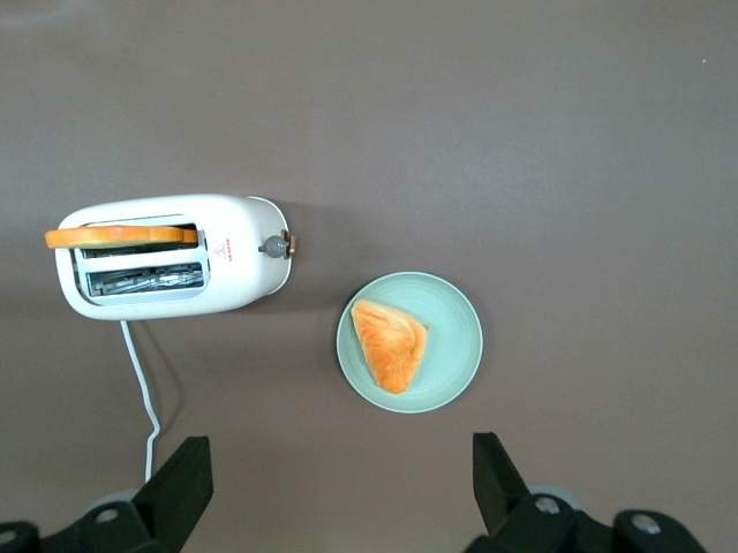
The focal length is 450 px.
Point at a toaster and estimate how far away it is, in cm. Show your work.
Pixel: (234, 259)
Opposite edges: (167, 196), (178, 315)
Apparent size = sqrt((178 - 167)**2 + (315 - 196)**2) = 120 px
Real size ~ 12.8 cm
Depth = focal length * real size / apparent size = 450 * 12.8 / 120 = 48.0 cm
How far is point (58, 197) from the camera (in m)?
0.63
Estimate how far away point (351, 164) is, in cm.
60.6
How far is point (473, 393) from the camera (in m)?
0.64
